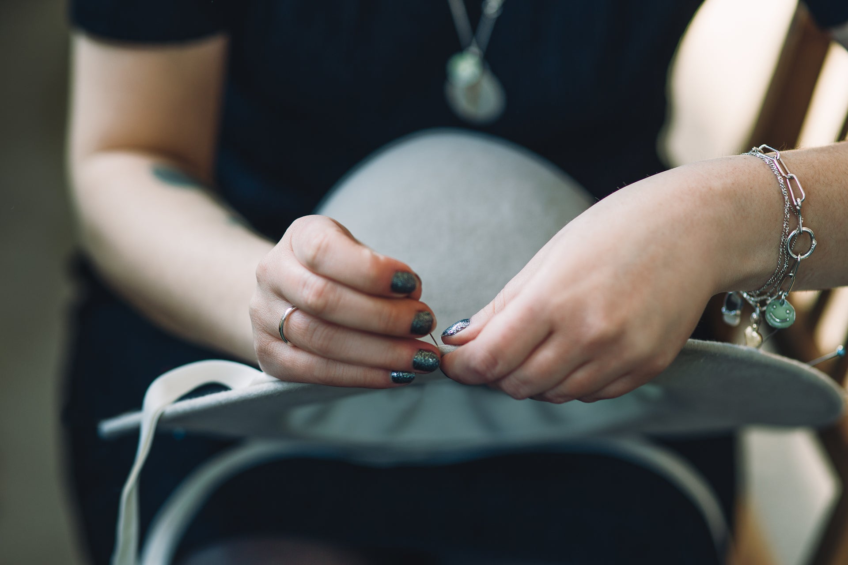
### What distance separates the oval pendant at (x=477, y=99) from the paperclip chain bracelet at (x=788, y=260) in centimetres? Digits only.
20.6

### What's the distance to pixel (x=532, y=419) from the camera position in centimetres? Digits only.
43.2

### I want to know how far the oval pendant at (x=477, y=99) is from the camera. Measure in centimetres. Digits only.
46.7

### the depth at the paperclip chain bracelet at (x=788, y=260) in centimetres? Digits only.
31.4

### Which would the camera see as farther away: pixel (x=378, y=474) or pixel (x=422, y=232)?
pixel (x=378, y=474)

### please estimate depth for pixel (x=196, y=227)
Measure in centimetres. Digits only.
43.5

